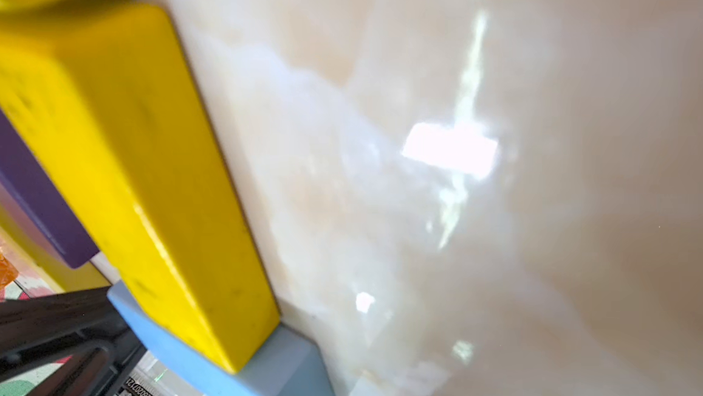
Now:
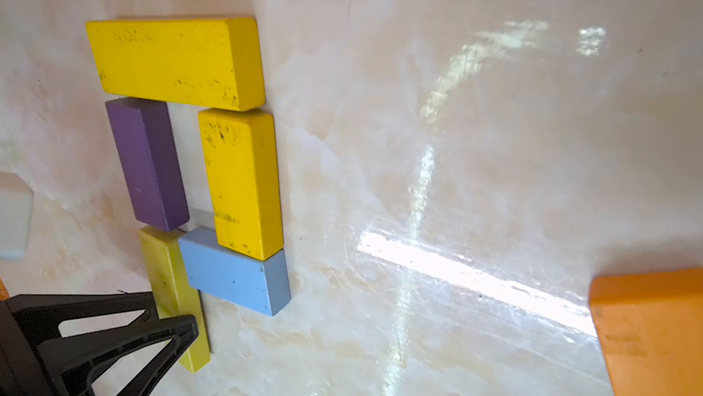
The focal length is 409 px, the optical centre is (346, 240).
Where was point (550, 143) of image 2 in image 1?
out of view
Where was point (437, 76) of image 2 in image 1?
out of view
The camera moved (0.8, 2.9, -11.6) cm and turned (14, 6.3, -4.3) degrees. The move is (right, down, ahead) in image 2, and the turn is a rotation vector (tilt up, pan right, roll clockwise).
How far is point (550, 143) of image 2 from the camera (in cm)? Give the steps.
Match in image 1: out of view, so can't triangulate
Depth ≈ 11.9 cm
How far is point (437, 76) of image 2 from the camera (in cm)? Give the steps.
Match in image 1: out of view, so can't triangulate
Depth ≈ 12.8 cm
